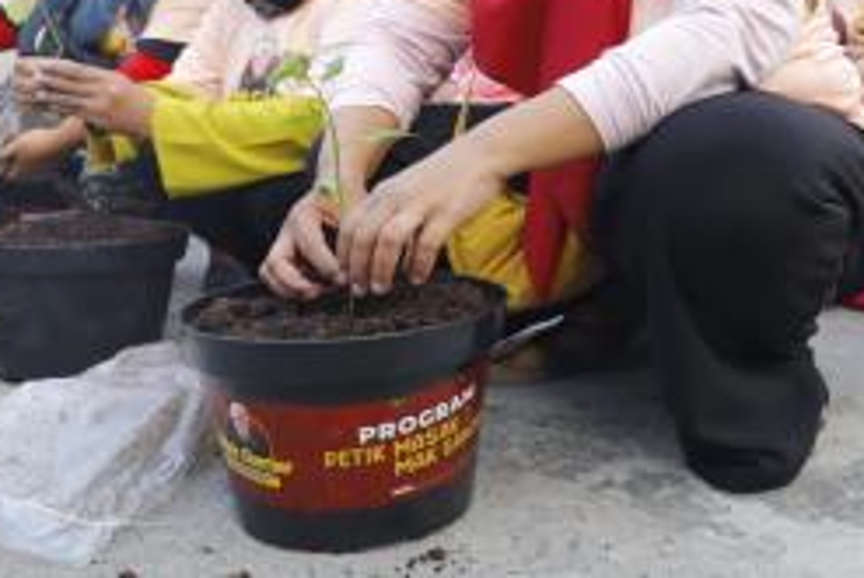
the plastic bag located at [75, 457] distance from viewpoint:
1.60 metres
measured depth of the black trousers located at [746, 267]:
1.58 metres
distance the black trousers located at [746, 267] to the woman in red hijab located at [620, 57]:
0.24 metres
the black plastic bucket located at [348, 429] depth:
1.44 metres
